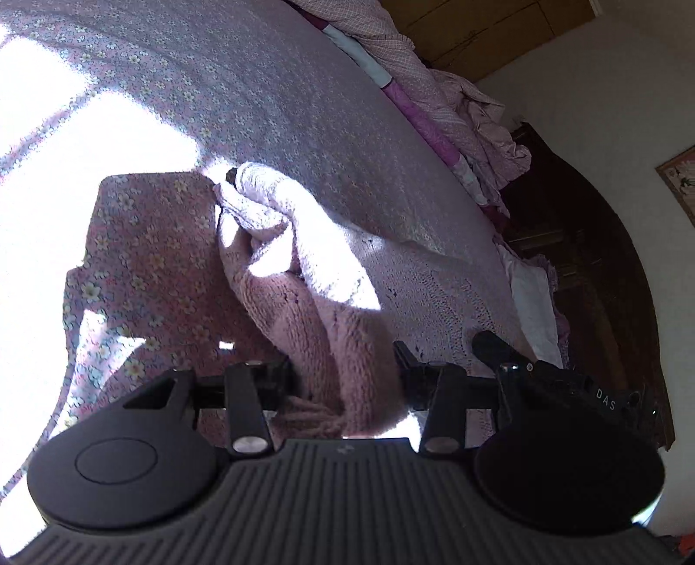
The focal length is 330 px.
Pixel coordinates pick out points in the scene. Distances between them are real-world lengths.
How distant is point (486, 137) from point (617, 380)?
1.241m

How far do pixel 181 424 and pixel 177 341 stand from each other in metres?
0.117

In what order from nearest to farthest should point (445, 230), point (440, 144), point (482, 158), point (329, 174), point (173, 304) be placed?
point (173, 304), point (329, 174), point (445, 230), point (440, 144), point (482, 158)

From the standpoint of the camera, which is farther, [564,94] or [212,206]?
[564,94]

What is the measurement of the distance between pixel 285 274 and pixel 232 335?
6.0 centimetres

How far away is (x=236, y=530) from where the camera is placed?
37 millimetres

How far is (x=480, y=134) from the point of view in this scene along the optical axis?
4.274 feet

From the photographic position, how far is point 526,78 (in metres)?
2.031

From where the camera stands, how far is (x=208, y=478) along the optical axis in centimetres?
4.8

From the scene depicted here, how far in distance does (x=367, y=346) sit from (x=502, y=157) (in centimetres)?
147.8

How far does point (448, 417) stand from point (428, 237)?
0.536 metres

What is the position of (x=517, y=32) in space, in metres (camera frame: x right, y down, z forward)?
(1.534, -2.189, 2.018)

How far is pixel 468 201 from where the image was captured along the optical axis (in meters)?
1.199

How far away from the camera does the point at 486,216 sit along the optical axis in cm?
144.7

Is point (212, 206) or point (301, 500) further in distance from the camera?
point (212, 206)

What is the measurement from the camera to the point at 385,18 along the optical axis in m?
0.841

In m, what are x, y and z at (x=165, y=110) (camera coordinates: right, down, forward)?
(-0.155, -0.139, 0.219)

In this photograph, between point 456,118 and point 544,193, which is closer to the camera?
point 456,118

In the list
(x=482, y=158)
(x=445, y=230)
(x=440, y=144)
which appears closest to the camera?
(x=445, y=230)

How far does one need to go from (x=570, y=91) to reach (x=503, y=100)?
0.596 meters

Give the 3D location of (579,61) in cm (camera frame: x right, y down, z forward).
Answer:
(185.2, -171.2, 166.8)

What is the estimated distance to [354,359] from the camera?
0.133 meters

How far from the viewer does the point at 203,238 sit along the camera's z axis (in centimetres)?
20.8
